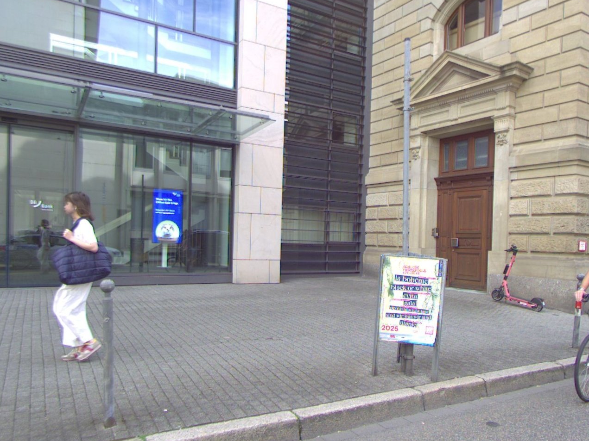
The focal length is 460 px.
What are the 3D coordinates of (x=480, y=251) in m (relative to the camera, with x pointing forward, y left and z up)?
(11.50, -4.72, -0.77)

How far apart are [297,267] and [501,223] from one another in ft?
18.4

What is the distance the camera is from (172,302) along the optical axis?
26.1 ft

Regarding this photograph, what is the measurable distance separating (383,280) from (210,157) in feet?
94.3

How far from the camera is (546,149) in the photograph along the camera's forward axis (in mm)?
9602

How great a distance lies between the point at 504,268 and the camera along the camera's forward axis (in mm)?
9677

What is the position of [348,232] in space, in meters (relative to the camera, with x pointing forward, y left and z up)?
(14.83, -1.75, -0.40)

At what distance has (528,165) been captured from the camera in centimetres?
1001

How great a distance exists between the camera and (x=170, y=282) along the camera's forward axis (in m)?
10.6

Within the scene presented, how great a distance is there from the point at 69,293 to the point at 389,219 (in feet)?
32.9

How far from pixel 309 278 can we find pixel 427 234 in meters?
3.51

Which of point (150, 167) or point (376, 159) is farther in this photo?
point (150, 167)

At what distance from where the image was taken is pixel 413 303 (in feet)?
15.4

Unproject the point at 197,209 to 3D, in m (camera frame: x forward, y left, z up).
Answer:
(31.76, 6.74, 0.71)

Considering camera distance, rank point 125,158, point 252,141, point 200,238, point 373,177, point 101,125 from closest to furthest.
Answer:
1. point 101,125
2. point 252,141
3. point 373,177
4. point 200,238
5. point 125,158

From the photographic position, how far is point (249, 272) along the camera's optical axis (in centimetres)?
1141

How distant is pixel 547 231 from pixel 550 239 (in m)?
0.21

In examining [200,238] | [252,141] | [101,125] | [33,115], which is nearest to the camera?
[33,115]

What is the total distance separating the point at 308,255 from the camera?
1345 cm

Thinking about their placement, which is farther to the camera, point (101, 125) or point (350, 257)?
point (350, 257)

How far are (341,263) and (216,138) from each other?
5.62m

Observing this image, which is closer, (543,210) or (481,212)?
(543,210)

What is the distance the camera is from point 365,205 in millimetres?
14222
